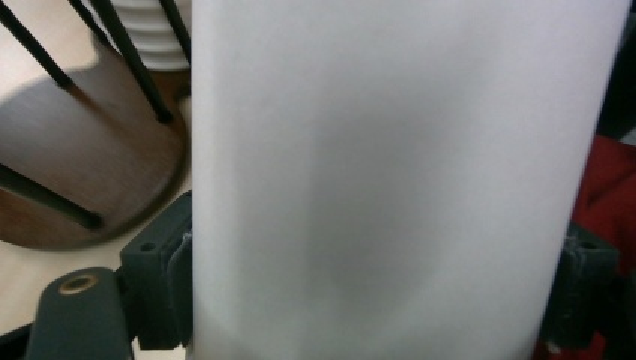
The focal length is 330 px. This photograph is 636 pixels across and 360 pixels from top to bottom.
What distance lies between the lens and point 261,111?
0.045m

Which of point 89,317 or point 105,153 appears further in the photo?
point 105,153

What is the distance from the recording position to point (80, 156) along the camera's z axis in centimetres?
16.6

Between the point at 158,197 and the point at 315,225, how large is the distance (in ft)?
0.465

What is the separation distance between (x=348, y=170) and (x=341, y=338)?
0.091 ft

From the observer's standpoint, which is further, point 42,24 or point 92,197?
point 42,24

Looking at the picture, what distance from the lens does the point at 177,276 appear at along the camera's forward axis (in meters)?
0.061

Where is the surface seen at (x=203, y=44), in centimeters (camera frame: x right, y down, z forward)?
(-1.7, -2.0, 4.8)

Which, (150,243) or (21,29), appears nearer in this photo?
(150,243)

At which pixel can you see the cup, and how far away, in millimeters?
[404,173], 45 millimeters

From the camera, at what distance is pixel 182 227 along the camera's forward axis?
6.7 centimetres

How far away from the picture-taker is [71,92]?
0.599 feet

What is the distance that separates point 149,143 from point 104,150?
0.074 feet

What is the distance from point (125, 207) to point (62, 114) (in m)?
0.069

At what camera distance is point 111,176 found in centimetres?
16.4

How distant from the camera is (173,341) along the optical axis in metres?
0.064

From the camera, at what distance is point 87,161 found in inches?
6.53

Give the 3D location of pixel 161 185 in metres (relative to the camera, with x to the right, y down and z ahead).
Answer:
(-0.080, 0.003, 0.165)
